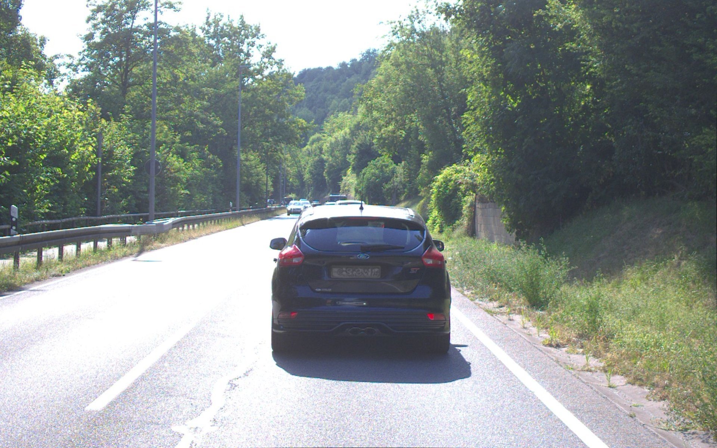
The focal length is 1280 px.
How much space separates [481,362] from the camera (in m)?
12.1

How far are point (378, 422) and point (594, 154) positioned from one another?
66.1ft

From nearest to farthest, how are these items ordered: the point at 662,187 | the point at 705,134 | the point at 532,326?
the point at 532,326
the point at 705,134
the point at 662,187

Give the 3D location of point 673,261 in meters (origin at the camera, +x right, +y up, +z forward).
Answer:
(4.63, -0.61, 18.68)

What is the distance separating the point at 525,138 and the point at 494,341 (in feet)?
52.5

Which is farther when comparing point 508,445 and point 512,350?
point 512,350

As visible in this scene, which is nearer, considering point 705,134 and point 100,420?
point 100,420

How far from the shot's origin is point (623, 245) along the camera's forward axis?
22.7m

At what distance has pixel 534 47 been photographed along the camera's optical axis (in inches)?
1111

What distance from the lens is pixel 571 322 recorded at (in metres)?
15.5

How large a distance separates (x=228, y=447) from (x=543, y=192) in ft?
72.4

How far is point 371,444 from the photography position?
312 inches

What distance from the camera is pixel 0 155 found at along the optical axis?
34.3 metres

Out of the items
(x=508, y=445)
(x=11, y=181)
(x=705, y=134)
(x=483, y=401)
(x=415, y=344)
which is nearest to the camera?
(x=508, y=445)

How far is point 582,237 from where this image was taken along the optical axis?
87.5 feet

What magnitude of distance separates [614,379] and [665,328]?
2355 millimetres

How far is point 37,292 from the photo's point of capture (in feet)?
67.1

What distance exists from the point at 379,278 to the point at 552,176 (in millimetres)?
17566

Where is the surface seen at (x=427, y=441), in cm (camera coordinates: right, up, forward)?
(45, -139, 807)

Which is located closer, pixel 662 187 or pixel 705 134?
pixel 705 134

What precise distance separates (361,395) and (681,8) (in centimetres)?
1132

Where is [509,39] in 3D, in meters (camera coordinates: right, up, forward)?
(3.51, 4.09, 29.30)

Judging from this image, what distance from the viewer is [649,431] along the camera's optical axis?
856cm
